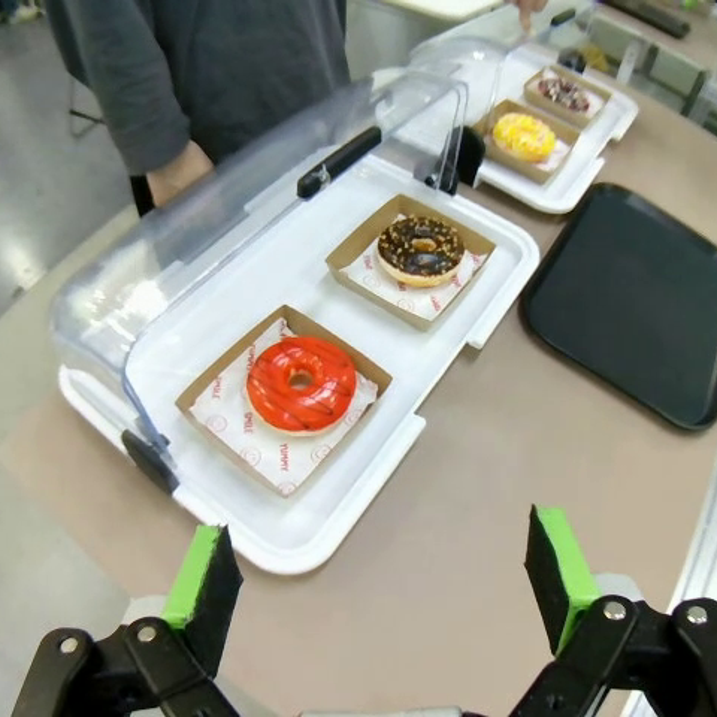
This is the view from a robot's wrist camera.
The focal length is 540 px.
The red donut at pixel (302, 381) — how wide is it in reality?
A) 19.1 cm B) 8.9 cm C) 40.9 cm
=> B
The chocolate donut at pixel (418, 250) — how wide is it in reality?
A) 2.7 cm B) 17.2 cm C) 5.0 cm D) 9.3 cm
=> D
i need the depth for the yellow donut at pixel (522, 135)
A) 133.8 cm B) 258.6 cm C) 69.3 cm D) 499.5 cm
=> C
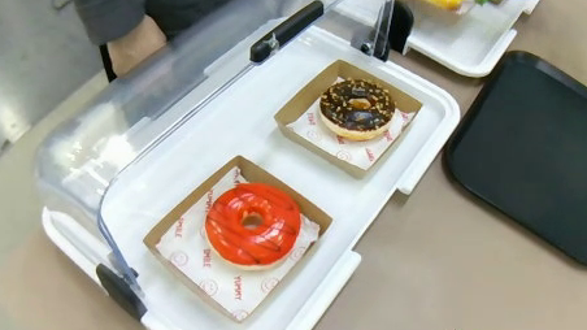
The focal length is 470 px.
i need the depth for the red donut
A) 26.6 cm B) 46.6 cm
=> B
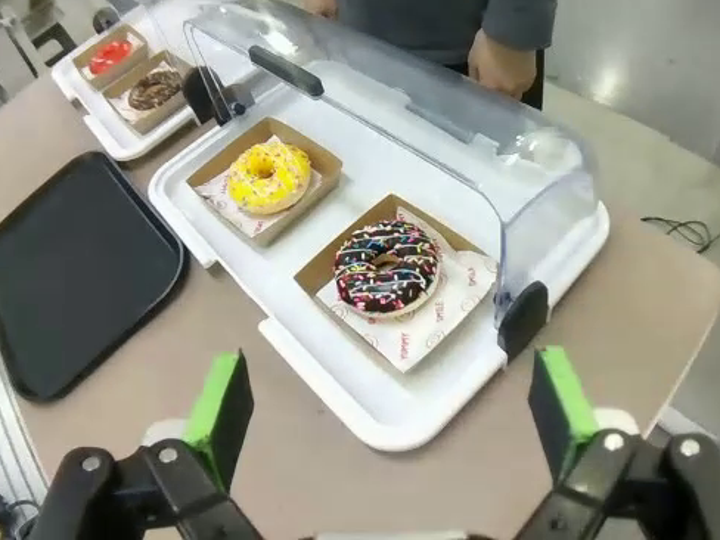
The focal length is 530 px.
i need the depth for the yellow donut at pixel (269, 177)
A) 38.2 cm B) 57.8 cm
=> B
